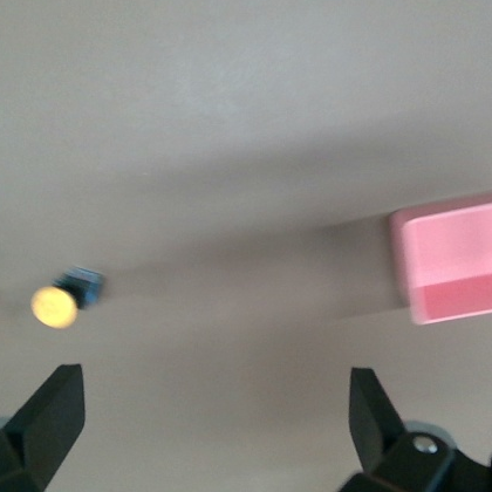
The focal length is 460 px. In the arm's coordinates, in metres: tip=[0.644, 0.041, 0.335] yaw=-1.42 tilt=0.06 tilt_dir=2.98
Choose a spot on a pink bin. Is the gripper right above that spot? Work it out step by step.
Pink bin: pixel (476, 255)
Spot straight below the gripper: (244, 213)
Gap right in the image ~ 0.259 m
Gap up in the image ~ -0.051 m
Image right, in the arm's axes = (cos(yaw), sin(yaw)) = (cos(-1.42), sin(-1.42)) = (0.150, -0.989)
Image up, in the arm's axes = (-sin(yaw), cos(yaw)) = (0.989, 0.150)
Move = gap right * image right + gap up * image up = 0.259 * (0.150, -0.989) + (-0.051) * (0.989, 0.150) = (-0.012, -0.264) m
Goal = tip + move = (0.644, 0.041) + (-0.012, -0.264) = (0.632, -0.223) m
Length of the move = sqrt((-0.012)**2 + (-0.264)**2) = 0.264 m
Lined up (within 0.02 m)? 0.264 >= 0.02, so no
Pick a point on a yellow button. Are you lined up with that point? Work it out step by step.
Yellow button: pixel (54, 306)
Spot straight below the gripper: (244, 213)
Gap right in the image ~ -0.182 m
Gap up in the image ~ -0.075 m
Image right, in the arm's axes = (cos(yaw), sin(yaw)) = (cos(-1.42), sin(-1.42)) = (0.150, -0.989)
Image up, in the arm's axes = (-sin(yaw), cos(yaw)) = (0.989, 0.150)
Move = gap right * image right + gap up * image up = -0.182 * (0.150, -0.989) + (-0.075) * (0.989, 0.150) = (-0.101, 0.169) m
Goal = tip + move = (0.644, 0.041) + (-0.101, 0.169) = (0.543, 0.210) m
Length of the move = sqrt((-0.101)**2 + 0.169**2) = 0.197 m
Lined up (within 0.02 m)? 0.197 >= 0.02, so no
